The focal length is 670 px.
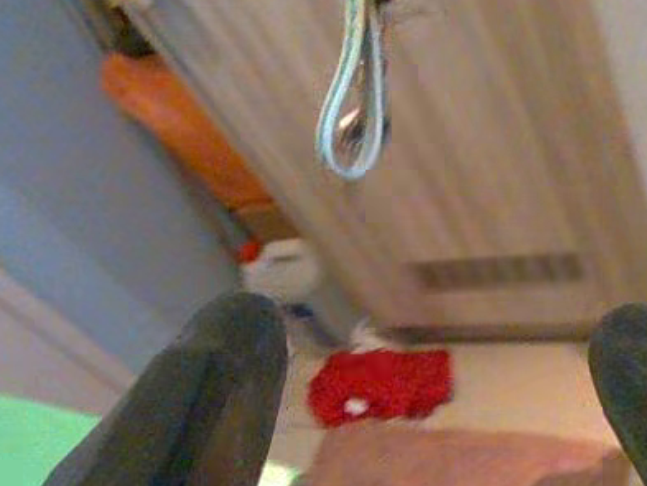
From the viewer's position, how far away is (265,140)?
2.842ft

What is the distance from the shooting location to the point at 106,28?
99.4 cm

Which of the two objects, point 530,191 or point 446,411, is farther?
point 446,411

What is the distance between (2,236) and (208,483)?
0.95 m

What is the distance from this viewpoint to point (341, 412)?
103.9 cm

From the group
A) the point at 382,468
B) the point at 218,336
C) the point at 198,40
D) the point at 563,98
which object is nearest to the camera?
the point at 218,336

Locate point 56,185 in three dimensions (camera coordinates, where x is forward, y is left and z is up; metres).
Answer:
(0.982, 0.368, 0.079)

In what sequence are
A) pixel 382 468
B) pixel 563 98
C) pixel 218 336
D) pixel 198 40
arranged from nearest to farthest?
pixel 218 336
pixel 563 98
pixel 198 40
pixel 382 468

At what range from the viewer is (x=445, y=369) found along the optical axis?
99.5 cm

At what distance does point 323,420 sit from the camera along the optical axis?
3.451 feet

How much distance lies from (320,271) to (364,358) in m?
0.16

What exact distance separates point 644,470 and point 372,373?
38.26 inches

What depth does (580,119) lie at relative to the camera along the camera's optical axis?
0.67 metres

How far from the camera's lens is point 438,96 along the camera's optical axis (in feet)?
2.38

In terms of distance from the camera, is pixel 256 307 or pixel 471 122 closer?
pixel 256 307

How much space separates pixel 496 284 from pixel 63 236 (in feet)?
1.99

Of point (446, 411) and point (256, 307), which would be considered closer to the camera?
point (256, 307)

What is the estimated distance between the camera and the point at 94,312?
1003mm

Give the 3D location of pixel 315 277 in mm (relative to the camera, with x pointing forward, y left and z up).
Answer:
(1032, 10, -54)

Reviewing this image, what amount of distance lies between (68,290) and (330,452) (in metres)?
0.44

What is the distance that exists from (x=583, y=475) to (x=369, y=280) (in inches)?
15.56

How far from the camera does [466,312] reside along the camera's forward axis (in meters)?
0.95

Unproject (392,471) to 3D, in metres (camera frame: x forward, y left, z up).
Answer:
(0.931, -0.098, -0.325)
